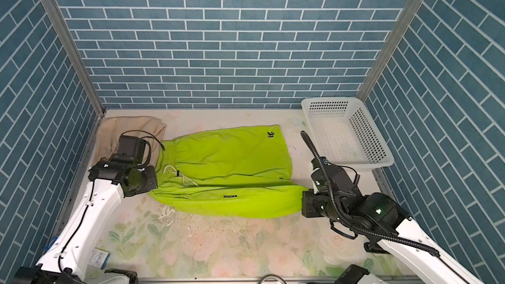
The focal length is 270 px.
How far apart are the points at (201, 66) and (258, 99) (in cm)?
31.9
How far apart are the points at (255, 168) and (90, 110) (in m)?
0.785
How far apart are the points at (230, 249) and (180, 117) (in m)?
0.624
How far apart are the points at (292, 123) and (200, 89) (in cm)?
44.6
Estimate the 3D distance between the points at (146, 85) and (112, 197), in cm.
75.7
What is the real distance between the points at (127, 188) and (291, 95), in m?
0.902
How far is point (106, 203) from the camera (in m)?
0.502
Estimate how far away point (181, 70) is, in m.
1.126
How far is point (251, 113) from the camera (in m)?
1.253
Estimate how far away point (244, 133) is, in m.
1.159
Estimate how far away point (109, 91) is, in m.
1.213
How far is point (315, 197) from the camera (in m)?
0.662
